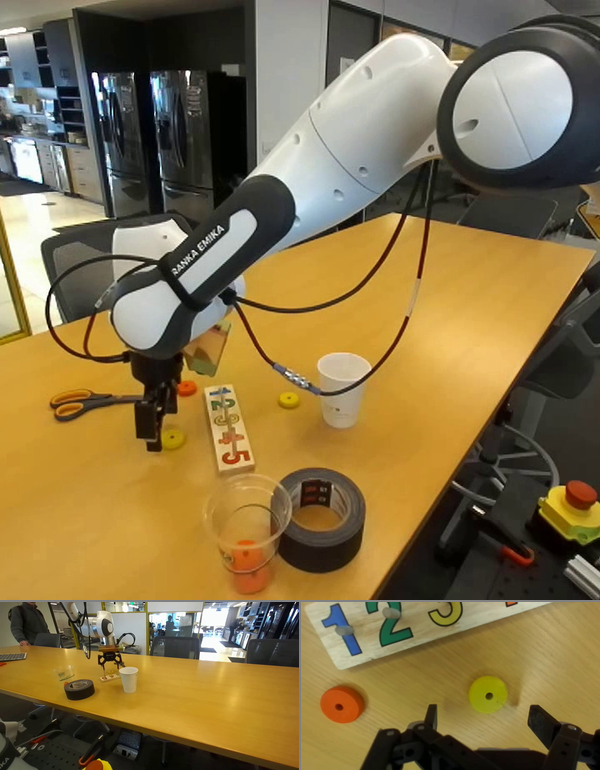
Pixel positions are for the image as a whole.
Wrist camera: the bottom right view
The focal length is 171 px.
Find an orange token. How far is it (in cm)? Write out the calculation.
Position in the image: (342, 704)
Edges: (329, 718), (354, 689)
Size in pixels = √((354 - 329)² + (718 - 689)²) = 38 px
Real size ≈ 3.7 cm
Depth = focal length × real size / size in pixels = 171 × 3.7 / 38 = 16.7 cm
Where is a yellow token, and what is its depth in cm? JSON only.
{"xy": [487, 694], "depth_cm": 16.4}
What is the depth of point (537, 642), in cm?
15.5
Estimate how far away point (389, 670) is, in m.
0.16
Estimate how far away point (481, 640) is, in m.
0.15
